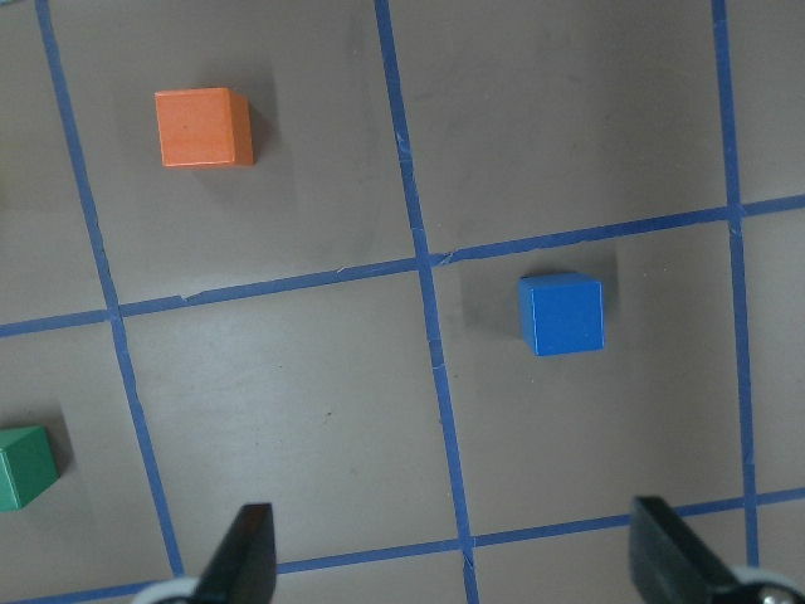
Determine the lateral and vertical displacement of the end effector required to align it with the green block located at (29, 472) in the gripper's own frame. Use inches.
Left by 12.0 inches and down by 4.2 inches
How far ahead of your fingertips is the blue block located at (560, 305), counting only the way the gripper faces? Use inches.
About 9.7 inches
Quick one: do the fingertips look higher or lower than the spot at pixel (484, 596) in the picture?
Higher
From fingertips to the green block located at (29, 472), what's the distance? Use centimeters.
About 42.6 centimeters
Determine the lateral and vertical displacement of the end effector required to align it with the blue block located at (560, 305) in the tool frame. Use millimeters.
Right by 94 millimeters and up by 28 millimeters
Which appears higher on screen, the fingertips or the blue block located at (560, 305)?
The blue block located at (560, 305)
